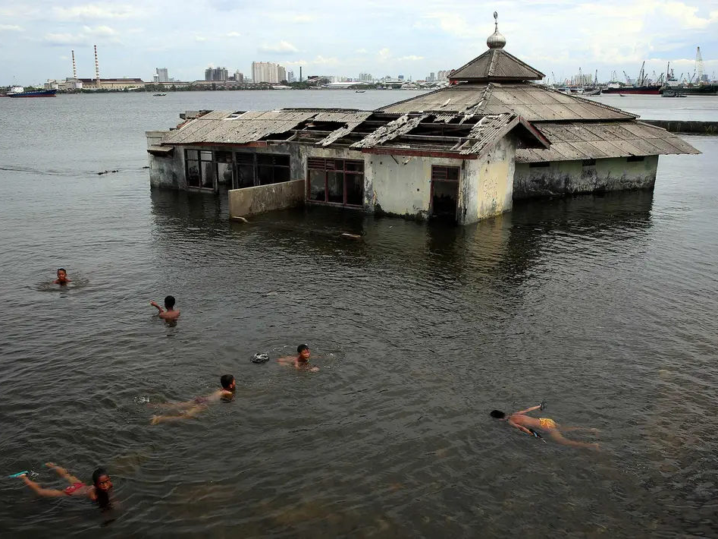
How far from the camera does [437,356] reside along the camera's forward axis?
17923mm

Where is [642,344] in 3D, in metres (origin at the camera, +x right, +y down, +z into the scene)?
(8.25, 2.18, 19.02)

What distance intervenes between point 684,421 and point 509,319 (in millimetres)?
6666

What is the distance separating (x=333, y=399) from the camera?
50.8 feet

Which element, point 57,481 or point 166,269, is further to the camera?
point 166,269

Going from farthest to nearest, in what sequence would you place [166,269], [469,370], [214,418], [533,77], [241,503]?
1. [533,77]
2. [166,269]
3. [469,370]
4. [214,418]
5. [241,503]

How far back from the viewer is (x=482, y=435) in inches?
557

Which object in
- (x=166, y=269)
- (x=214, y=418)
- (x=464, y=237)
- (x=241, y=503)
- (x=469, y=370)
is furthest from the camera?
(x=464, y=237)

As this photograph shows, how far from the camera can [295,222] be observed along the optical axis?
34.3m

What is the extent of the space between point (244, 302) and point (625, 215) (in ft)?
82.6

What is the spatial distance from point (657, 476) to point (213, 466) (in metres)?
8.91

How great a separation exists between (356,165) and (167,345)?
21.1 m

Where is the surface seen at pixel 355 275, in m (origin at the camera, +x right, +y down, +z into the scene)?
(-0.13, 0.25, 25.00)

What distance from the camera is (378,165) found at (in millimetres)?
34902

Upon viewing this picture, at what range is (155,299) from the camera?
2201 cm

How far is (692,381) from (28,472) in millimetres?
15905

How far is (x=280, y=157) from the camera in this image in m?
40.9

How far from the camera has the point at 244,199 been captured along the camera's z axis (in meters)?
34.9

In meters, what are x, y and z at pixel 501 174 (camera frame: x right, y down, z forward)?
(7.80, -5.19, 35.33)

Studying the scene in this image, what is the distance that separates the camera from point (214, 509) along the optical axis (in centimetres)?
1159

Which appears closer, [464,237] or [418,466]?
[418,466]

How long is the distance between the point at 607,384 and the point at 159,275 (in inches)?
653

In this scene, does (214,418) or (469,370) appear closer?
(214,418)
